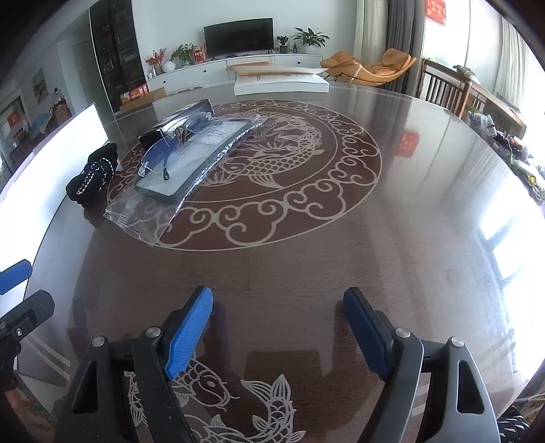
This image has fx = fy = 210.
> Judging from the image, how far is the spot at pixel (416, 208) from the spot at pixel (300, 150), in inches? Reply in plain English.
Around 5.6 inches.
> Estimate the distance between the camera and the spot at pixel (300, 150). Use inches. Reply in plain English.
Its depth is about 8.9 inches.
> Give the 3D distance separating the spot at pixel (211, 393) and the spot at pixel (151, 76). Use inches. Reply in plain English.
Just about 136.2 inches.
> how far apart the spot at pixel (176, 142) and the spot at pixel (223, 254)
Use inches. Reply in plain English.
Just about 6.2 inches.
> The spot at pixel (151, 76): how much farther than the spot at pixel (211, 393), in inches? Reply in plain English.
By about 73.2 inches.
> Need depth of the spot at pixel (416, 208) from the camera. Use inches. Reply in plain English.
About 6.7 inches.
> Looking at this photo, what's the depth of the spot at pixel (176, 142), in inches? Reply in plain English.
About 8.3 inches.
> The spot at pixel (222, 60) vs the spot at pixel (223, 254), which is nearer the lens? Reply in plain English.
Closer: the spot at pixel (223, 254)
